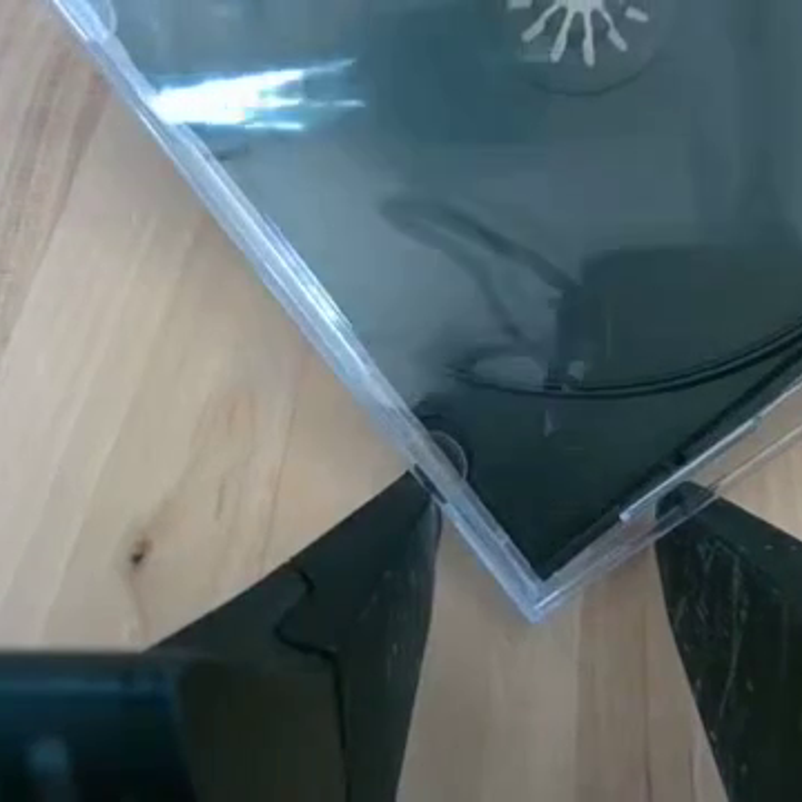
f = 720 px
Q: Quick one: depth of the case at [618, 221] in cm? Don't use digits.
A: Eleven centimetres
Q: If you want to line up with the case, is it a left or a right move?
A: Right
